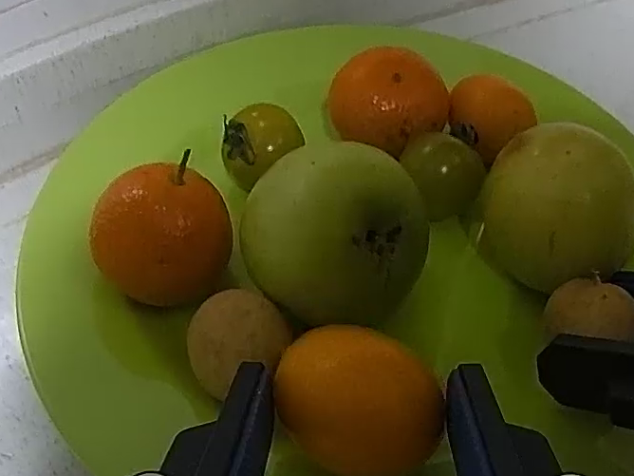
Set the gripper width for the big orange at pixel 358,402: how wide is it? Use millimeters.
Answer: About 36 millimeters.
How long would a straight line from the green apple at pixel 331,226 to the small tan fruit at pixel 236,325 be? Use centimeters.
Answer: About 3.3 centimeters.
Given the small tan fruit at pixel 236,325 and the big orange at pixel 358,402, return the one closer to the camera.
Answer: The big orange.
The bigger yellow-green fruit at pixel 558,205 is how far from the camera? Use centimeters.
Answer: About 14.8 centimeters.
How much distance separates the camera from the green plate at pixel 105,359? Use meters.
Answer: About 0.142 meters.
